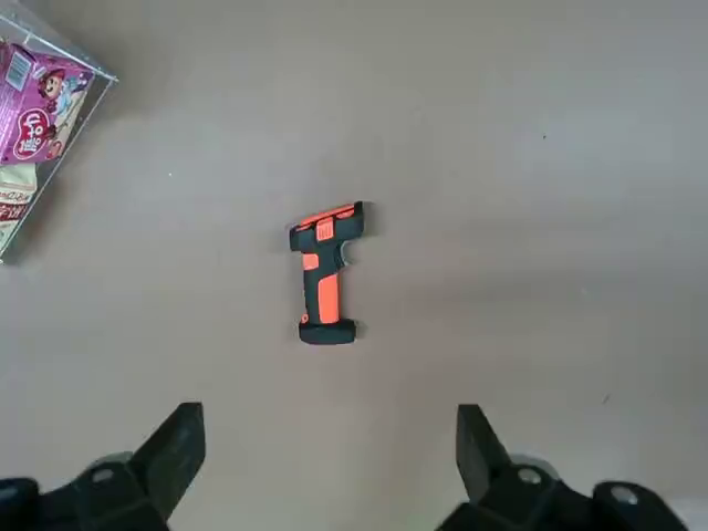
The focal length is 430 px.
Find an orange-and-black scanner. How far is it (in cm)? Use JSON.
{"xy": [321, 235], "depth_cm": 54.3}
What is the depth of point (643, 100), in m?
0.56
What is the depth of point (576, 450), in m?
0.65
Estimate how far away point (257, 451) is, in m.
0.66
